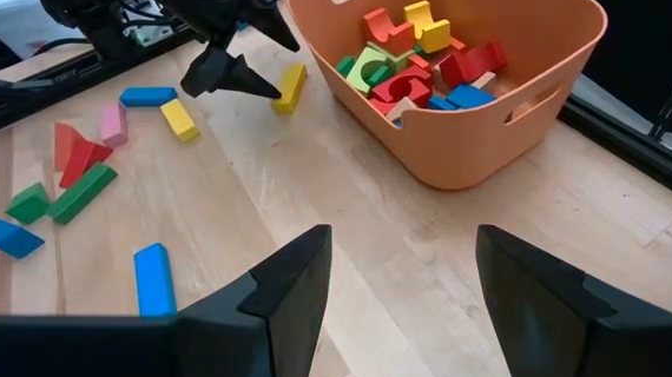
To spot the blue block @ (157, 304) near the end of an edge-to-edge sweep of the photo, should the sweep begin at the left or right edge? right
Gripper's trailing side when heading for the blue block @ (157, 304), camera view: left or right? right
